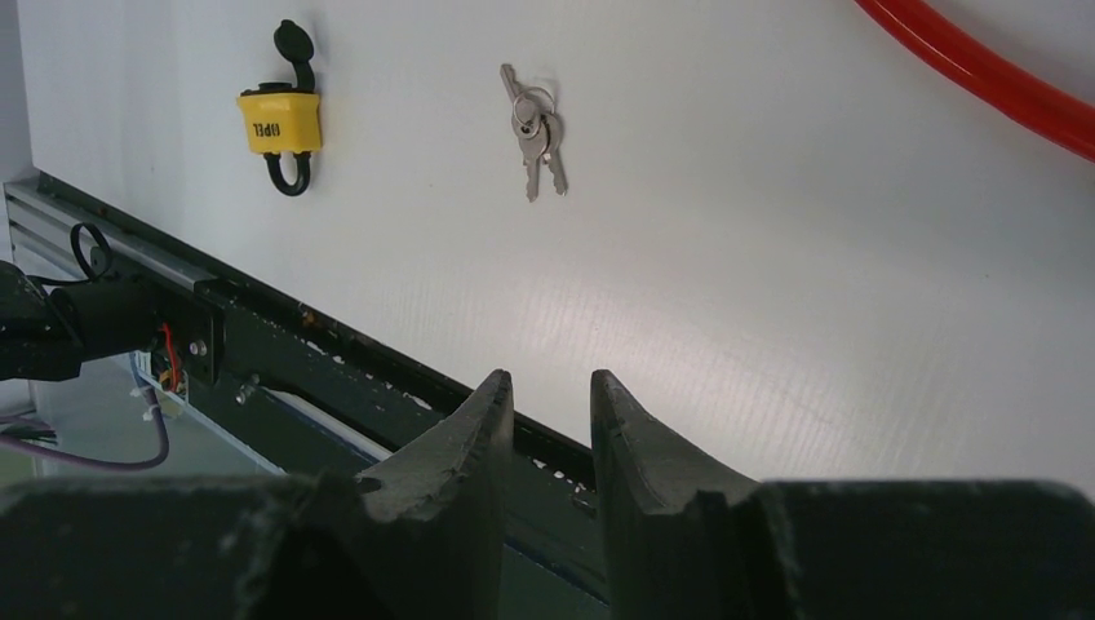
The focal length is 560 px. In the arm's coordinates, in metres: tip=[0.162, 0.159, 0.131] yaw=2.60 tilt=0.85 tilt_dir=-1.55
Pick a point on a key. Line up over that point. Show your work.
Key: pixel (553, 123)
Where the gripper would land: (692, 303)
Error right in the image ~ -0.070 m
Error up in the image ~ 0.084 m
Image right, in the arm's axes = (cos(yaw), sin(yaw)) = (cos(2.60), sin(2.60)) = (-0.857, 0.516)
Image up, in the arm's axes = (-sin(yaw), cos(yaw)) = (-0.516, -0.857)
Move = error right * image right + error up * image up = -0.070 * (-0.857, 0.516) + 0.084 * (-0.516, -0.857) = (0.017, -0.108) m
Goal = tip + move = (0.162, 0.159) + (0.017, -0.108) = (0.179, 0.051) m
Distance to move = sqrt(0.017**2 + (-0.108)**2) = 0.109 m
Lined up already (within 0.02 m)? 0.109 >= 0.02, so no
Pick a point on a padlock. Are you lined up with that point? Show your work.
Padlock: pixel (279, 106)
Where the gripper would land: (692, 303)
Error right in the image ~ -0.242 m
Error up in the image ~ 0.104 m
Image right, in the arm's axes = (cos(yaw), sin(yaw)) = (cos(2.60), sin(2.60)) = (-0.857, 0.516)
Image up, in the arm's axes = (-sin(yaw), cos(yaw)) = (-0.516, -0.857)
Move = error right * image right + error up * image up = -0.242 * (-0.857, 0.516) + 0.104 * (-0.516, -0.857) = (0.154, -0.214) m
Goal = tip + move = (0.162, 0.159) + (0.154, -0.214) = (0.316, -0.055) m
Distance to move = sqrt(0.154**2 + (-0.214)**2) = 0.264 m
Lined up (within 0.02 m)? 0.264 >= 0.02, so no
